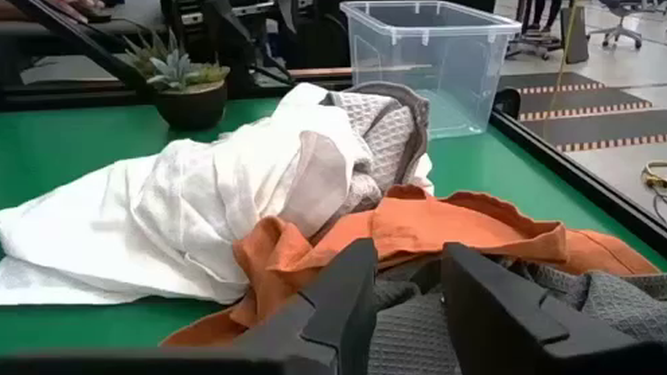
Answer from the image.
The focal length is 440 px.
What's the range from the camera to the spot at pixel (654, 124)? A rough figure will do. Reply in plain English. The estimated depth of the spot at pixel (654, 124) from the camera is 297 centimetres.
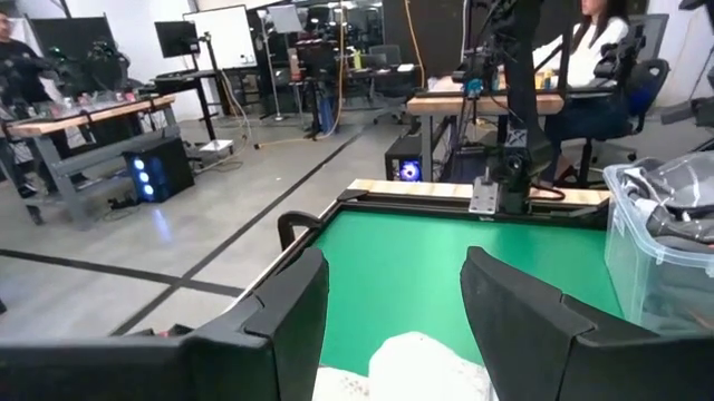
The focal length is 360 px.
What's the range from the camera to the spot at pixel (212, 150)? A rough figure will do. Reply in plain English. The estimated depth of the spot at pixel (212, 150) from the camera is 430 centimetres.
